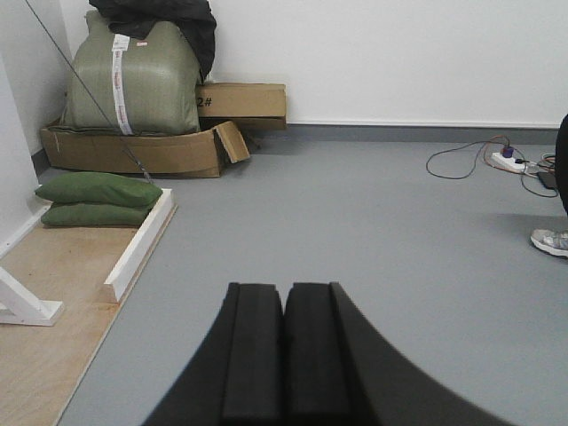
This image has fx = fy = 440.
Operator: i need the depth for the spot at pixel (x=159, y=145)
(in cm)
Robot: 213.9
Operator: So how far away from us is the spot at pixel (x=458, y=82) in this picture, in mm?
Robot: 2504
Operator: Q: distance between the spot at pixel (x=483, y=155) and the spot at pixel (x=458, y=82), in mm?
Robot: 440
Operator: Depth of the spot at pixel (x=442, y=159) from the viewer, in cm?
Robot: 247.0
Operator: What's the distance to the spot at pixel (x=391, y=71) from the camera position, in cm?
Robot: 250.3
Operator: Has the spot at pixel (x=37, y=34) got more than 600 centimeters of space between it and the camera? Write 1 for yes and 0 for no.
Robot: 0
